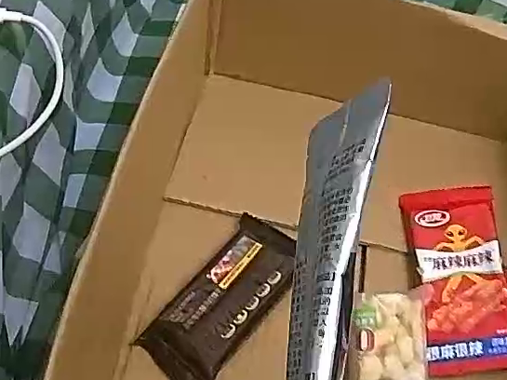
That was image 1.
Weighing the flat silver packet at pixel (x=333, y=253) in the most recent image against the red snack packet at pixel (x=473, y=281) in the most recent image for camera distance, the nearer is the flat silver packet.
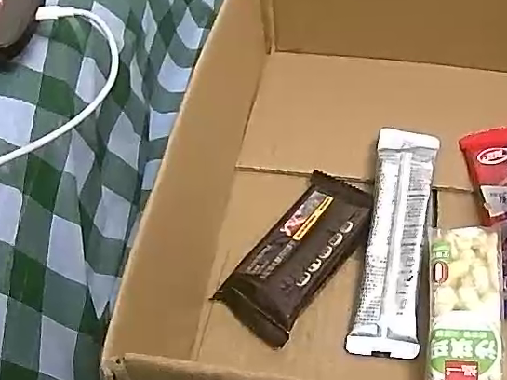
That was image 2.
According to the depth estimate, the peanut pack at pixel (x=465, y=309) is 36 cm from the camera.
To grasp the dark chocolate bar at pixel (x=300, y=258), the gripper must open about 5 cm.
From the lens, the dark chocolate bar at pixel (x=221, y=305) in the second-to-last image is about 38 cm away.
